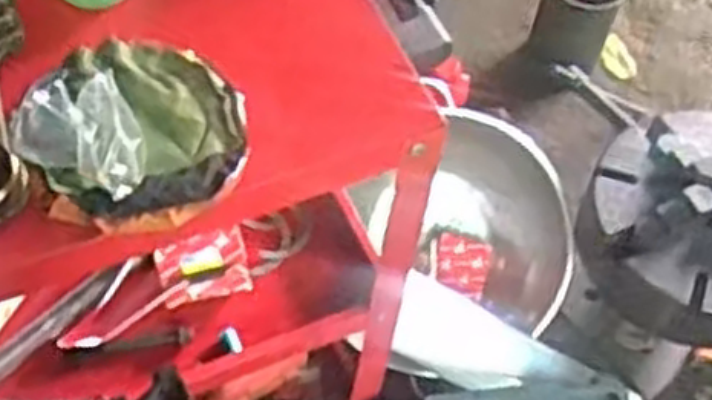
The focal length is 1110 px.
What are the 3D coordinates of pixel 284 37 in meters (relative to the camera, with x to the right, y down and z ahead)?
(-0.060, -0.134, 0.917)

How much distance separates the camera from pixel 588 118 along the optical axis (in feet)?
5.934

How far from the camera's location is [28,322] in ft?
3.623

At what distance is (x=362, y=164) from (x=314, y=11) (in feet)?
0.502

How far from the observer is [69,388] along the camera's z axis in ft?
3.600

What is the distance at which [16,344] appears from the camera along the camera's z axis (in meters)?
1.087

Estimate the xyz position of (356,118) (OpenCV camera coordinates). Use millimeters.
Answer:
(-1, -64, 873)

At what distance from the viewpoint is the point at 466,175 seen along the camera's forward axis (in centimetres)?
160.3

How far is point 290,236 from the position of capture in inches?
47.59

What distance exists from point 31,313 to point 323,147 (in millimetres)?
429

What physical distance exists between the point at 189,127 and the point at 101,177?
0.084 metres

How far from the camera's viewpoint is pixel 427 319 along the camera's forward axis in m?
1.455

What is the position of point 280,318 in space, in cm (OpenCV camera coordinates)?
(-8.2, 12.8, 120.2)

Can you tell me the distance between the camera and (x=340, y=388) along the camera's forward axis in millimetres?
1440

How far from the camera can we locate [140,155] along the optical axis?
0.814 metres
